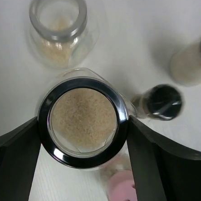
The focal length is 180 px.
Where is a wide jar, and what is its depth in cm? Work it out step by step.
Location: (83, 118)
Endpoints: (64, 164), (106, 81)
Apparent size = √((106 − 64)² + (164 − 81)²) = 93 px
True size ≈ 6.8 cm
Distance from the camera = focal length × true size / apparent size = 180 × 6.8 / 93 = 13.2 cm
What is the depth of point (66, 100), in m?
0.137
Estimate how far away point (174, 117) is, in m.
0.193
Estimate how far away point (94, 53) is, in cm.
30.6
